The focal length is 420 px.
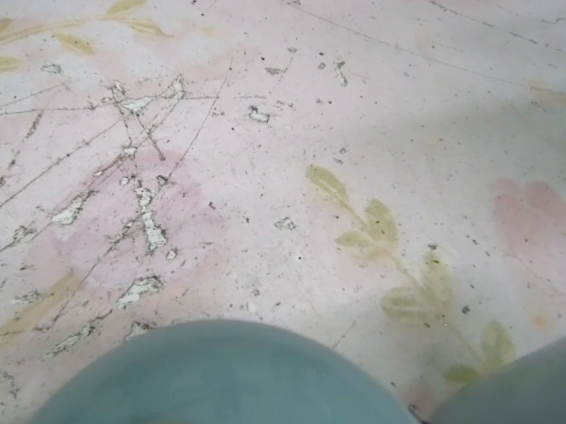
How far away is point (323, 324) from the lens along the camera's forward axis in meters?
0.17

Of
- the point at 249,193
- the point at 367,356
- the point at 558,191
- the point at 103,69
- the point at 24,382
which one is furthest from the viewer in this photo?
the point at 558,191

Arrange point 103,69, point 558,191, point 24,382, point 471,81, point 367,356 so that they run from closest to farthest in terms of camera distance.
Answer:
1. point 24,382
2. point 367,356
3. point 103,69
4. point 558,191
5. point 471,81

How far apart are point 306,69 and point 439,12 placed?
0.13 meters

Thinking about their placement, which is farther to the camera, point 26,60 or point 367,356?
point 26,60

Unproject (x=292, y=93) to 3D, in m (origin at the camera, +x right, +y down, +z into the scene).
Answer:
(0.003, -0.062, 0.242)

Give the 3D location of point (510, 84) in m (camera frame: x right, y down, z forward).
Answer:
(0.142, -0.076, 0.295)

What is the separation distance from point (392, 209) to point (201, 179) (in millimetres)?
92

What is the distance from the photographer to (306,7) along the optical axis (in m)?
0.29

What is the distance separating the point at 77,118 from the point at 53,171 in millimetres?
32

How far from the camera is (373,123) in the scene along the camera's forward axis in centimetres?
24.4

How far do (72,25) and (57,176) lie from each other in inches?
4.11

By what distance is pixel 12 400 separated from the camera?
127 mm

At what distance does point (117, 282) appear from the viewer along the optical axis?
0.16 meters

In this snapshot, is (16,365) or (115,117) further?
(115,117)

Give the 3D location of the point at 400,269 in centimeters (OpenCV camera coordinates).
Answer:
(4.9, 2.3, 19.4)

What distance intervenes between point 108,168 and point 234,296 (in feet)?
0.26

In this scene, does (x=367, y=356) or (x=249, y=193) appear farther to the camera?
(x=249, y=193)

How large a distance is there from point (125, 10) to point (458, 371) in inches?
9.79

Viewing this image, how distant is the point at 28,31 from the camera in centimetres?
22.0

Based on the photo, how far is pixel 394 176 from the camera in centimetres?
22.5

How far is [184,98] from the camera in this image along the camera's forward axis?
220 millimetres

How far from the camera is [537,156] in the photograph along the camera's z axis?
26.0cm
